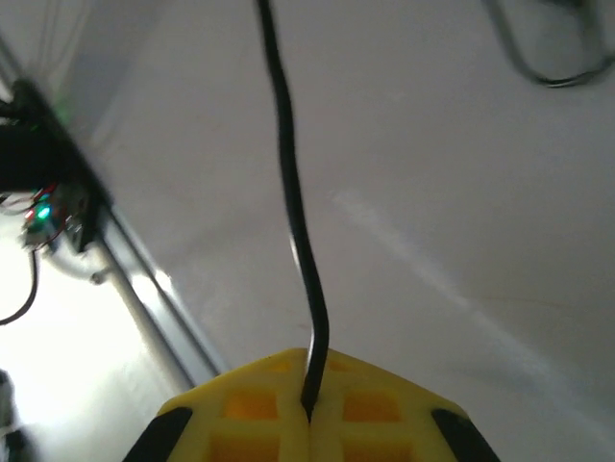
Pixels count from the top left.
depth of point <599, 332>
10.0 cm

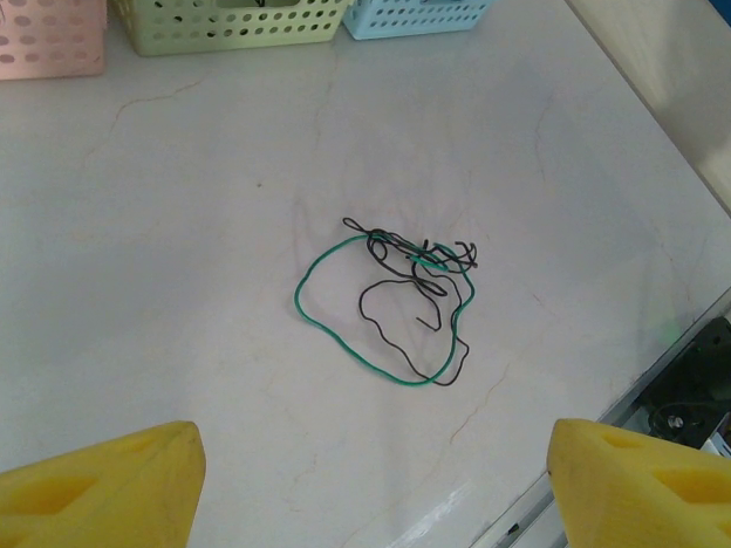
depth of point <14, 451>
24.7 cm

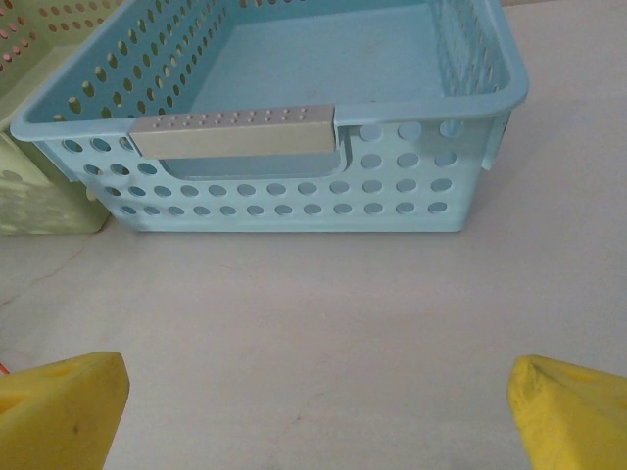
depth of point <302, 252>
20.3 cm

